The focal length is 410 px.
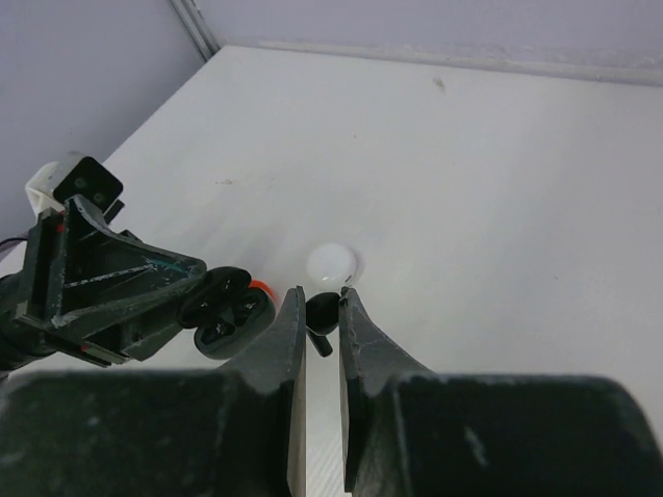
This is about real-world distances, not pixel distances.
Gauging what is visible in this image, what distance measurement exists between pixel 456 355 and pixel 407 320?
0.159 feet

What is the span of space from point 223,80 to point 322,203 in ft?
1.20

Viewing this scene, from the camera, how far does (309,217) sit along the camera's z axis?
0.44 meters

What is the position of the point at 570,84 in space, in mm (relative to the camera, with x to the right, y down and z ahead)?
(259, -177, 436)

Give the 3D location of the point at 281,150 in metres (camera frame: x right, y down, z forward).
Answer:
(-0.065, -0.127, 0.525)

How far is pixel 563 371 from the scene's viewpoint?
0.29 meters

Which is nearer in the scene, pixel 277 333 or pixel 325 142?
pixel 277 333

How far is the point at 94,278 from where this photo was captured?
0.768 ft

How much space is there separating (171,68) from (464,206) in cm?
61.6

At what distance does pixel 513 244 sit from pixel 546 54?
0.24 m

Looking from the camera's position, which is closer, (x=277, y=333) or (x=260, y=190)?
(x=277, y=333)

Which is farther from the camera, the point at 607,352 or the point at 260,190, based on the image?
the point at 260,190

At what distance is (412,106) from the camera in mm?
493

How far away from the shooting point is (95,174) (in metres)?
0.30

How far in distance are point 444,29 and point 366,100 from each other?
0.400 ft

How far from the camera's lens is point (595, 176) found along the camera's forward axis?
0.37 m

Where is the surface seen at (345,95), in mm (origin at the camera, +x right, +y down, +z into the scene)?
(18, -208, 549)

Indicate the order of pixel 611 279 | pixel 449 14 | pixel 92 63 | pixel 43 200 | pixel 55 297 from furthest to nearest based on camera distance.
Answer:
pixel 92 63 > pixel 449 14 > pixel 611 279 > pixel 43 200 > pixel 55 297

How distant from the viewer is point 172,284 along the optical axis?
0.716ft

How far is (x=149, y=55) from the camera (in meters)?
0.70

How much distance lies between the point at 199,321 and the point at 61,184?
157 mm

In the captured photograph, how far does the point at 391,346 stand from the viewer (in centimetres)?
9.2

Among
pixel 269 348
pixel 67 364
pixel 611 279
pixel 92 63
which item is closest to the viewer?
pixel 269 348
